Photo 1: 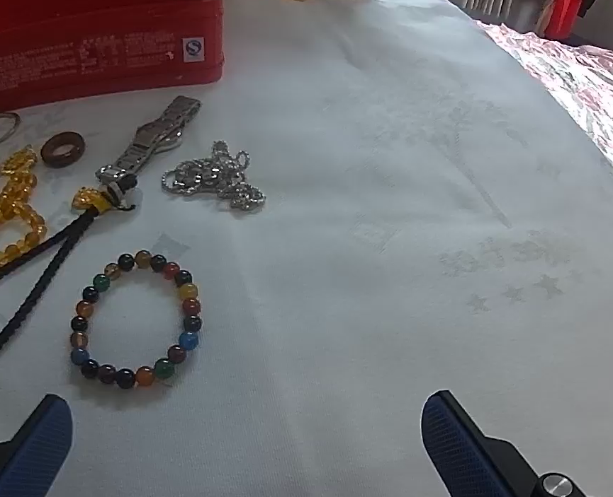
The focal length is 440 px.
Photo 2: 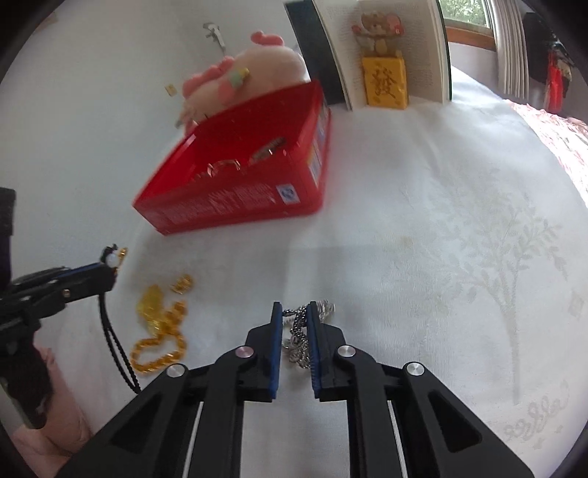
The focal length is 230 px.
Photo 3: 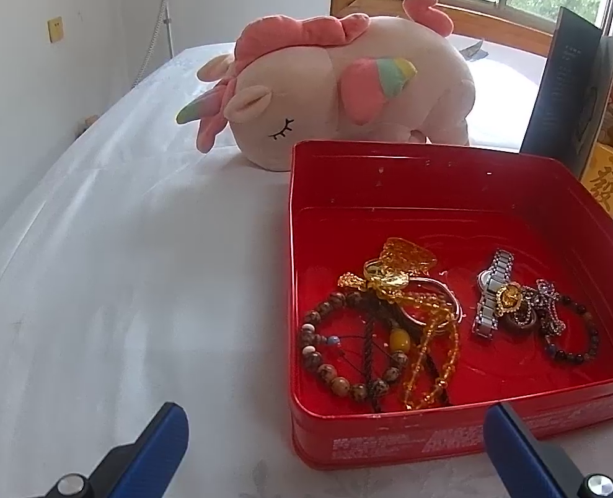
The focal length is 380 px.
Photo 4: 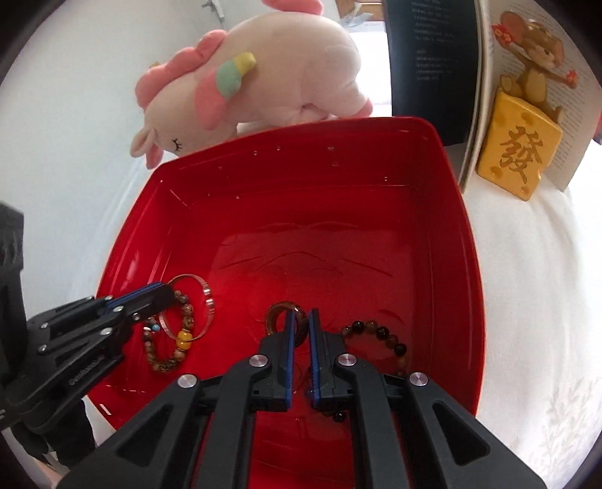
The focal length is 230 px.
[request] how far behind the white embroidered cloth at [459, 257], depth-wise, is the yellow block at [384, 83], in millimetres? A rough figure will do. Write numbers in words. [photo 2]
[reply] One hundred twenty-six millimetres
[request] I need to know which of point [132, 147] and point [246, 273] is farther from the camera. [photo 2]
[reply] Point [132, 147]
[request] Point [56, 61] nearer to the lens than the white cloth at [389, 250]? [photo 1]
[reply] No
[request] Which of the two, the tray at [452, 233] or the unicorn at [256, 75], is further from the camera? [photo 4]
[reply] The unicorn
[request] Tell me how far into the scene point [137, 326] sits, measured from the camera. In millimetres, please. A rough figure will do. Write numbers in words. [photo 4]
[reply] One hundred seventy-seven millimetres
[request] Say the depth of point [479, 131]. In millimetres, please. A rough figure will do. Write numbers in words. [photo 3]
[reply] Four hundred ninety-four millimetres
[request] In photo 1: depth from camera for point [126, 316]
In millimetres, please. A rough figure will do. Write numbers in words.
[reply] One hundred seventy-three millimetres
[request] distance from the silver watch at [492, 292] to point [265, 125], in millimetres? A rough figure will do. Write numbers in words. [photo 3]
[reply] Two hundred thirty-six millimetres
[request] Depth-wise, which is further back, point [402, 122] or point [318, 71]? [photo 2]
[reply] Point [318, 71]
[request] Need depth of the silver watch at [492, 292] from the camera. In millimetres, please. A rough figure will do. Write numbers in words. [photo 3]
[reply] Two hundred fifty millimetres
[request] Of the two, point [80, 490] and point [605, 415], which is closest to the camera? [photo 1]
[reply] Point [80, 490]
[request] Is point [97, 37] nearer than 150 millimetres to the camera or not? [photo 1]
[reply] No
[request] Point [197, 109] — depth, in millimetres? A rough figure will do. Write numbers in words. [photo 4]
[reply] One hundred eighty-four millimetres
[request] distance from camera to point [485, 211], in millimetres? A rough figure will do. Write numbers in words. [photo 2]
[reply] One hundred forty millimetres
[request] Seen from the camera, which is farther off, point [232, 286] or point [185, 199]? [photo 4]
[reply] Point [185, 199]
